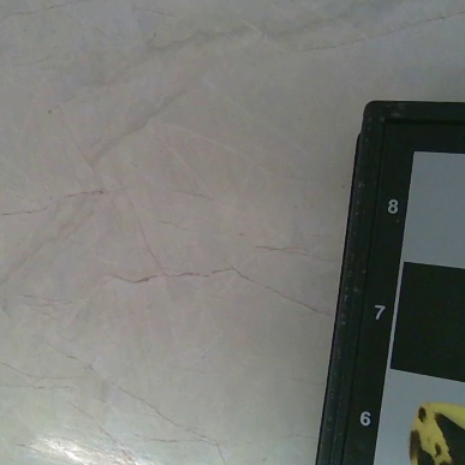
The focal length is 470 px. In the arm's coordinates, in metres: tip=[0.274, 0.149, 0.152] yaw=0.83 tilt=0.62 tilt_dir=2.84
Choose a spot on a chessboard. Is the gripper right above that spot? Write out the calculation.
Chessboard: at (446, 316)
Going straight down, the gripper lands at: (259, 351)
Error right in the picture ≈ 0.071 m
Error up in the picture ≈ 0.019 m
Picture right, in the arm's axes = (cos(yaw), sin(yaw)) = (cos(0.83), sin(0.83)) = (0.675, 0.738)
Picture up, in the arm's axes = (-sin(yaw), cos(yaw)) = (-0.738, 0.675)
Move = error right · picture right + error up · picture up = 0.071 · (0.675, 0.738) + 0.019 · (-0.738, 0.675) = (0.034, 0.065) m
Goal = tip + move = (0.274, 0.149) + (0.034, 0.065) = (0.308, 0.214) m
Length of the move = √(0.034² + 0.065²) = 0.073 m
Lined up (within 0.02 m)? 0.073 ≥ 0.02, so no
